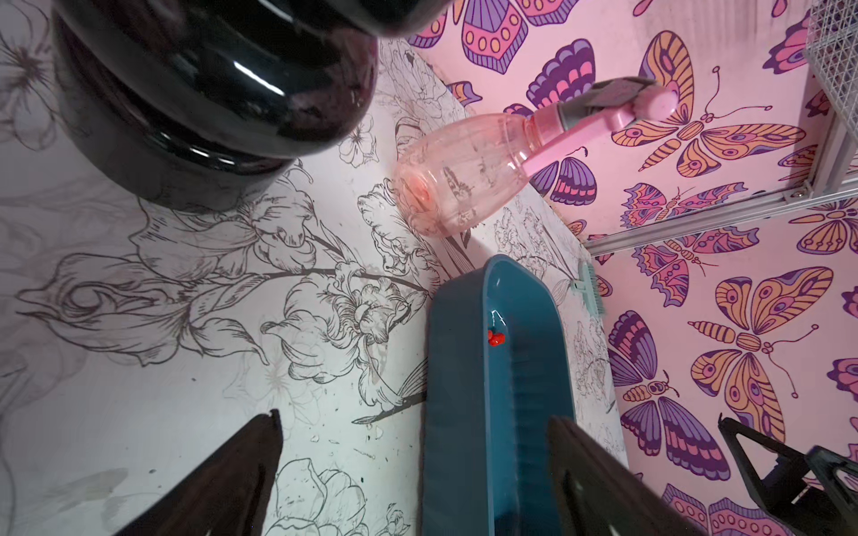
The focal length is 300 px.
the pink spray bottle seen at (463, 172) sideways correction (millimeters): right 36
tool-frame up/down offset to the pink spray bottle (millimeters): up 44
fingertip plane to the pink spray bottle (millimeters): 169
